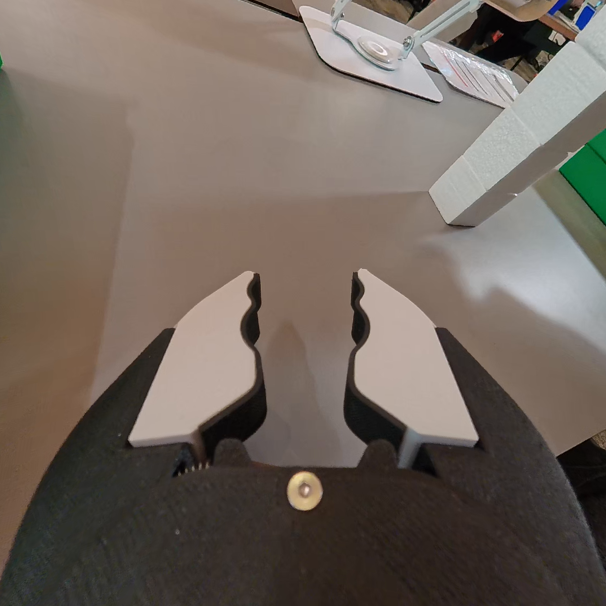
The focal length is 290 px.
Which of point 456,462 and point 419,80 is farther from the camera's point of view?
point 419,80

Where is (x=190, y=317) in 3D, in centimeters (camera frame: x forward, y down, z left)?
(9.7, 0.5, 3.7)

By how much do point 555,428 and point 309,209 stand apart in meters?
0.259

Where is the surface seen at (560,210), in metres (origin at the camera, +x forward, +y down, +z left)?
(0.424, -0.141, -0.390)

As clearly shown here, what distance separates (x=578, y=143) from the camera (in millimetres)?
225

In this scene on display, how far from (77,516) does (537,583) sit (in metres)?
0.072

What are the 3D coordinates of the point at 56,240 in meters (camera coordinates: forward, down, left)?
(0.160, -0.035, 0.133)

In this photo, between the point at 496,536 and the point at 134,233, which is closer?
the point at 496,536

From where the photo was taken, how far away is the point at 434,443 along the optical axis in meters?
0.062

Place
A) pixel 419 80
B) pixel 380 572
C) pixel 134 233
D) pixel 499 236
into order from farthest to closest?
pixel 419 80 → pixel 499 236 → pixel 134 233 → pixel 380 572

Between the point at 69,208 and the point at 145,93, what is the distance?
0.432 ft

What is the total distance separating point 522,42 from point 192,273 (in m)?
2.887

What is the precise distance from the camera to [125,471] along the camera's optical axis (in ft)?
0.191

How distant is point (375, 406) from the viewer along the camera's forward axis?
0.069 metres

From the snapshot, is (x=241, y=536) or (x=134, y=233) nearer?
(x=241, y=536)

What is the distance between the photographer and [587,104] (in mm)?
191

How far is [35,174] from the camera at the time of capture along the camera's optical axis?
17.2 cm

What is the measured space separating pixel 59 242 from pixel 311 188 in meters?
0.180

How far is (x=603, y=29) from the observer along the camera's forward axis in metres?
0.179

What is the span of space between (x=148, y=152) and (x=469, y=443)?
0.248 meters

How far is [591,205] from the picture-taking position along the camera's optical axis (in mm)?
469

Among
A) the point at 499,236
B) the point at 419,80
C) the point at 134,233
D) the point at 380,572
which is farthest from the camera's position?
the point at 419,80

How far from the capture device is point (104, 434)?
65mm
